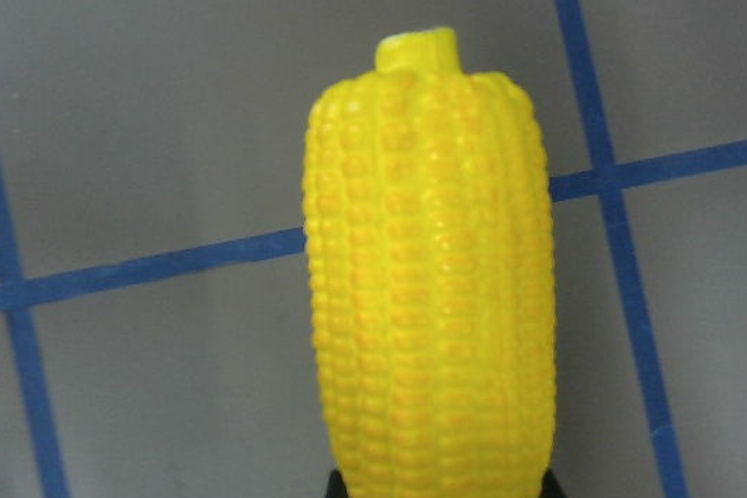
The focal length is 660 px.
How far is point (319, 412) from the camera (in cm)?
25.5
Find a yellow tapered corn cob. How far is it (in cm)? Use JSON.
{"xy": [427, 224], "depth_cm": 11.4}
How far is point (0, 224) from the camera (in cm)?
24.8
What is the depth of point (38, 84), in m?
0.249
